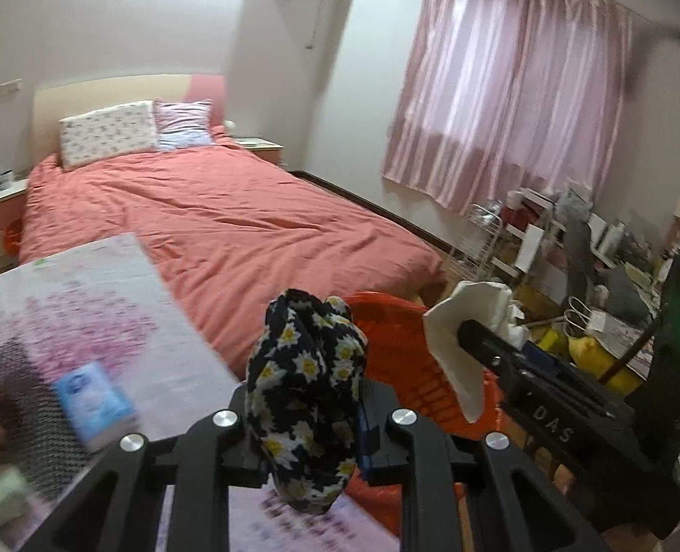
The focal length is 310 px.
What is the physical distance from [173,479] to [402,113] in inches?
106.77

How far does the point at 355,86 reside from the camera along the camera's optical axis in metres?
2.539

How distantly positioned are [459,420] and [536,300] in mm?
1636

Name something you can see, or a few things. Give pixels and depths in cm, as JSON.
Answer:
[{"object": "blue tissue pack", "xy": [94, 408], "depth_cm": 16.1}, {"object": "floral-covered table", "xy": [81, 310], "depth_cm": 25.4}]

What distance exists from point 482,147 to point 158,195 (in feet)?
6.909

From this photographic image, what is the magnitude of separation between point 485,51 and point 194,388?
2.588 metres

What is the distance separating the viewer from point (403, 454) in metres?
0.067

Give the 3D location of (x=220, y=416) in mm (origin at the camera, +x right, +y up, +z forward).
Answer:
(-32, -38, 73)

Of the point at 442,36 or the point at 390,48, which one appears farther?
the point at 390,48

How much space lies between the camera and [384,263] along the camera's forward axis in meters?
1.040

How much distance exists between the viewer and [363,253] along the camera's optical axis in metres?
1.052

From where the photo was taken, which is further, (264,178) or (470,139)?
(470,139)

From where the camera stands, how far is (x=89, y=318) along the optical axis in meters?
0.250

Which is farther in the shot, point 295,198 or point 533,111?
point 533,111

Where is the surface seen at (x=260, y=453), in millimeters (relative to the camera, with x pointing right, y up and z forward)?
(-20, -46, 68)

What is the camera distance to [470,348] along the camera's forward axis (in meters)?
0.163

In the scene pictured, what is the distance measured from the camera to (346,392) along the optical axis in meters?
0.084

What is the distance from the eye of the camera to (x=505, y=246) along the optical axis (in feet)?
6.159
